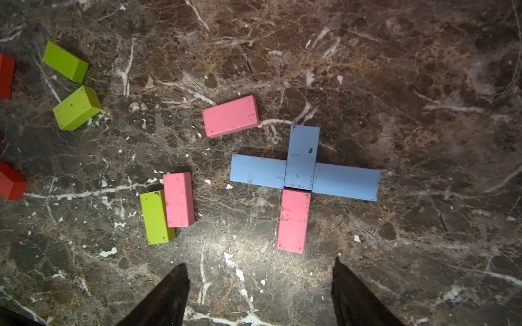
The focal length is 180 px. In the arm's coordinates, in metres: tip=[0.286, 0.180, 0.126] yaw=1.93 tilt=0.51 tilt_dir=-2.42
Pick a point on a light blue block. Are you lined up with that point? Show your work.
Light blue block: at (345, 181)
Spot straight below the gripper: (278, 220)
Error right in the picture ≈ 0.066 m
Error up in the picture ≈ 0.039 m
Picture right, in the arm's axes = (cos(yaw), sin(yaw)) = (cos(1.93), sin(1.93)) = (-0.352, 0.936)
Picture up, in the arm's axes = (-sin(yaw), cos(yaw)) = (-0.936, -0.352)
Move = error right × picture right + error up × picture up = 0.066 × (-0.352, 0.936) + 0.039 × (-0.936, -0.352) = (-0.060, 0.048) m
Target = tip + move = (0.286, 0.180) + (-0.060, 0.048) = (0.226, 0.228) m
Distance to move = √((-0.060)² + 0.048²) = 0.077 m
Lined up (within 0.02 m)? 0.077 ≥ 0.02, so no
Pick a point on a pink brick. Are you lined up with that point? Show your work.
Pink brick: at (176, 182)
Spot straight below the gripper: (278, 220)
Error right in the picture ≈ -0.120 m
Error up in the picture ≈ 0.034 m
Picture right, in the arm's axes = (cos(yaw), sin(yaw)) = (cos(1.93), sin(1.93)) = (-0.352, 0.936)
Picture up, in the arm's axes = (-sin(yaw), cos(yaw)) = (-0.936, -0.352)
Move = error right × picture right + error up × picture up = -0.120 × (-0.352, 0.936) + 0.034 × (-0.936, -0.352) = (0.010, -0.124) m
Target = tip + move = (0.286, 0.180) + (0.010, -0.124) = (0.296, 0.056) m
Distance to move = √(0.010² + (-0.124)²) = 0.124 m
Lined up (within 0.02 m)? 0.124 ≥ 0.02, so no
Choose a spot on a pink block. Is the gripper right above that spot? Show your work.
Pink block: at (232, 117)
Spot straight below the gripper: (278, 220)
Error right in the picture ≈ -0.049 m
Error up in the picture ≈ 0.103 m
Picture right, in the arm's axes = (cos(yaw), sin(yaw)) = (cos(1.93), sin(1.93)) = (-0.352, 0.936)
Picture up, in the arm's axes = (-sin(yaw), cos(yaw)) = (-0.936, -0.352)
Move = error right × picture right + error up × picture up = -0.049 × (-0.352, 0.936) + 0.103 × (-0.936, -0.352) = (-0.079, -0.082) m
Target = tip + move = (0.286, 0.180) + (-0.079, -0.082) = (0.207, 0.098) m
Distance to move = √((-0.079)² + (-0.082)²) = 0.114 m
Lined up (within 0.02 m)? 0.114 ≥ 0.02, so no
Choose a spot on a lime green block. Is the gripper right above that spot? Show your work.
Lime green block: at (64, 61)
Spot straight below the gripper: (278, 220)
Error right in the picture ≈ -0.285 m
Error up in the picture ≈ 0.182 m
Picture right, in the arm's axes = (cos(yaw), sin(yaw)) = (cos(1.93), sin(1.93)) = (-0.352, 0.936)
Picture up, in the arm's axes = (-sin(yaw), cos(yaw)) = (-0.936, -0.352)
Move = error right × picture right + error up × picture up = -0.285 × (-0.352, 0.936) + 0.182 × (-0.936, -0.352) = (-0.070, -0.331) m
Target = tip + move = (0.286, 0.180) + (-0.070, -0.331) = (0.216, -0.151) m
Distance to move = √((-0.070)² + (-0.331)²) = 0.338 m
Lined up (within 0.02 m)? 0.338 ≥ 0.02, so no
